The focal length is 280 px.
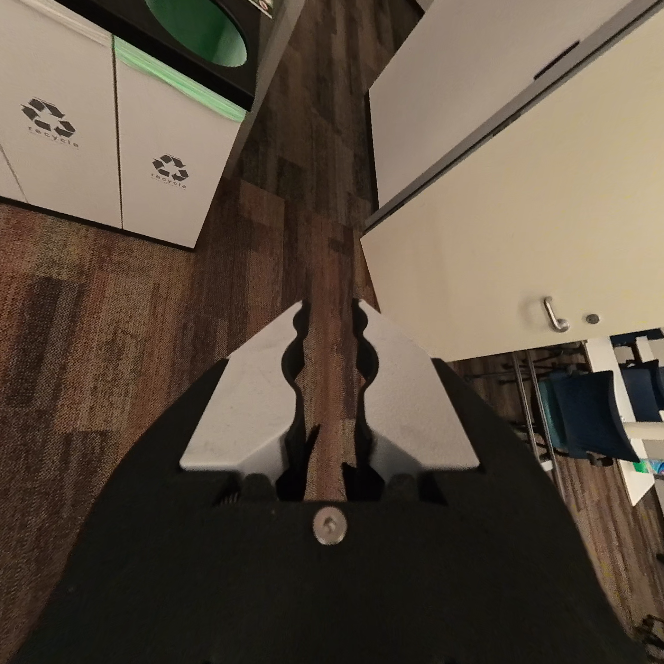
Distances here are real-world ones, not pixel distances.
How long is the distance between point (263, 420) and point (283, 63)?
2600 millimetres

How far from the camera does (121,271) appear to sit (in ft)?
3.50

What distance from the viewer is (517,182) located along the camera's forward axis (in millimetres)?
1149

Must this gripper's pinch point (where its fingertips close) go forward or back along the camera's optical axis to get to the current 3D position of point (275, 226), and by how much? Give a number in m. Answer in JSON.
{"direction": "forward", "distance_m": 1.375}

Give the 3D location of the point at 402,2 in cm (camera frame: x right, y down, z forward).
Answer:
(85.0, -397.7, 336.4)

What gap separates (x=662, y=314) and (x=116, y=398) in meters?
1.84

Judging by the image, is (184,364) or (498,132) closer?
(184,364)

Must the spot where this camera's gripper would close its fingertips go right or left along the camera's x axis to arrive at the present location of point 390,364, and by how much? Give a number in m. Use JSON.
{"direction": "right", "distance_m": 0.019}

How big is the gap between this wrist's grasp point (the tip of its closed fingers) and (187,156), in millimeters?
876

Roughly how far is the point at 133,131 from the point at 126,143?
0.05 meters

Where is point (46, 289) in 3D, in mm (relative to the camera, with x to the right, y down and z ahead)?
(-955, -143, 930)

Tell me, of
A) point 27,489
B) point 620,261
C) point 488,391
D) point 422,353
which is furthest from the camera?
point 488,391

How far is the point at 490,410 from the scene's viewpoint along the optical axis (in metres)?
0.07

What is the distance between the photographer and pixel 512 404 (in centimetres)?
257.0

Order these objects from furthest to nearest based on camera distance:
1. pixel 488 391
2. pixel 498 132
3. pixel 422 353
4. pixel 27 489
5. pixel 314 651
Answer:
pixel 488 391, pixel 498 132, pixel 27 489, pixel 422 353, pixel 314 651

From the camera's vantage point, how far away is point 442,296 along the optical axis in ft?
4.83

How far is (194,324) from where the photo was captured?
116.9 centimetres

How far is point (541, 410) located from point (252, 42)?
179.1 cm

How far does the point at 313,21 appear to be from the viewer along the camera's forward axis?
220.3 centimetres

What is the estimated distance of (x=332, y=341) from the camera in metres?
1.56

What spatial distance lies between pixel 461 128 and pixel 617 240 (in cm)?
97.4

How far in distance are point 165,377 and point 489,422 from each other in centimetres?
121.2

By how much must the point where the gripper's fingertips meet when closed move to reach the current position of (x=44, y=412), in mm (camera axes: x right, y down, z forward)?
(-888, 263, 710)

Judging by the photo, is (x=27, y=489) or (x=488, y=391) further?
(x=488, y=391)

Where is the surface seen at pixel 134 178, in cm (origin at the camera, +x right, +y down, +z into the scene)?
(-59.7, -46.4, 84.1)

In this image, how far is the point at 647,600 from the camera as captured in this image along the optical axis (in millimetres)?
3327

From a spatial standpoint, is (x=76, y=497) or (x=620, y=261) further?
(x=620, y=261)
